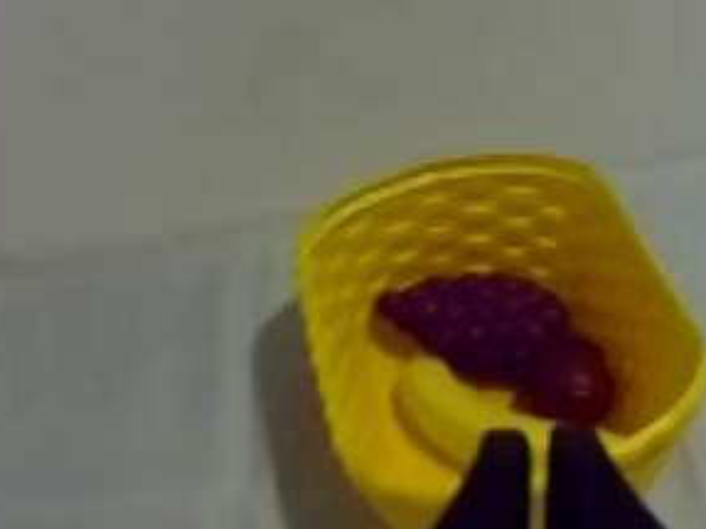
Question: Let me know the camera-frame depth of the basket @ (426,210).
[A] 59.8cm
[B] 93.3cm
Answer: [A]

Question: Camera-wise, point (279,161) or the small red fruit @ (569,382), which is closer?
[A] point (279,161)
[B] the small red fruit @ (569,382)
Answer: [B]

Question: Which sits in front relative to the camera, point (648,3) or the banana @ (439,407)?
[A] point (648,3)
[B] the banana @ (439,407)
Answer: [B]

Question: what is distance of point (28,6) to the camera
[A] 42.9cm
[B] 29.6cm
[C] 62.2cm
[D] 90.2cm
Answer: [C]

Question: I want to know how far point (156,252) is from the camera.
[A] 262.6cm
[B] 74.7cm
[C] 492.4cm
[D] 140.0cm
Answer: [B]

